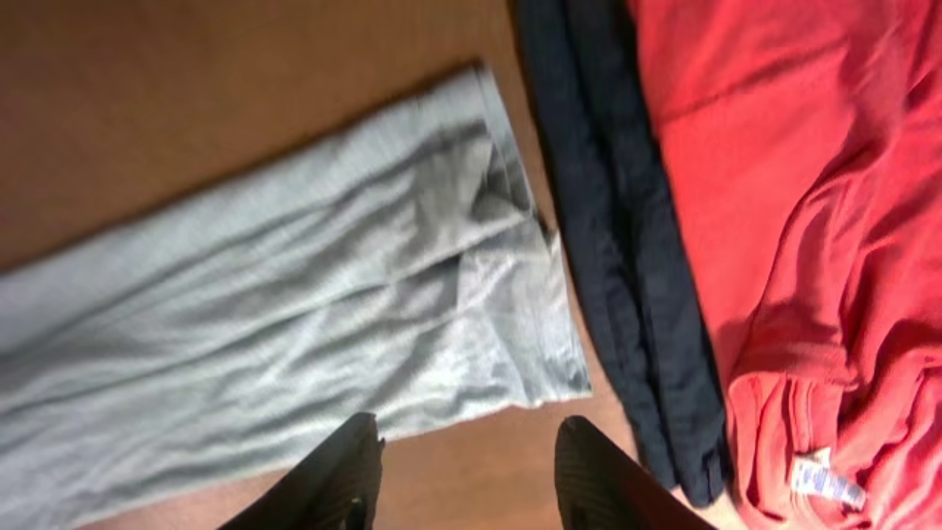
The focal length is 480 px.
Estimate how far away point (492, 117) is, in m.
0.233
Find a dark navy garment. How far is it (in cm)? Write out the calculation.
Pixel: (636, 292)
Opposite edges: (569, 263), (679, 236)
Size in the image = √((679 − 569)² + (263 − 236)²) = 113 px
Actual size ≈ 5.7 cm
Distance from the camera = focal length × actual size / size in the image = 480 × 5.7 / 113 = 24.2 cm
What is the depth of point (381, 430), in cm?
30.9
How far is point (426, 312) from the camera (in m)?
0.273
